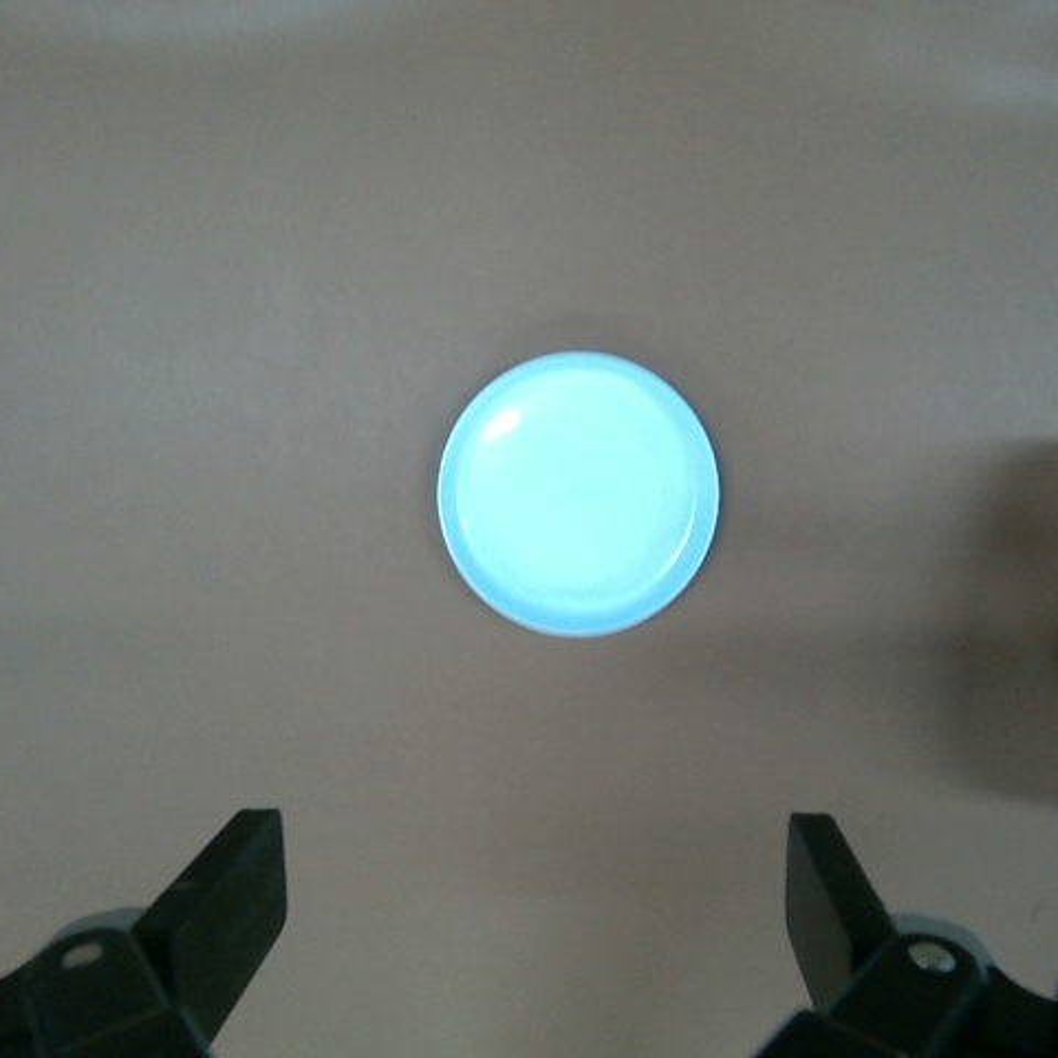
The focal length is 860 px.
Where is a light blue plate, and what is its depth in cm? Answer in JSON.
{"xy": [578, 474], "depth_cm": 57.6}
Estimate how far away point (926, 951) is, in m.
0.104
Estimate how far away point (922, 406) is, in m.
0.578
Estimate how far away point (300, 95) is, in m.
0.554
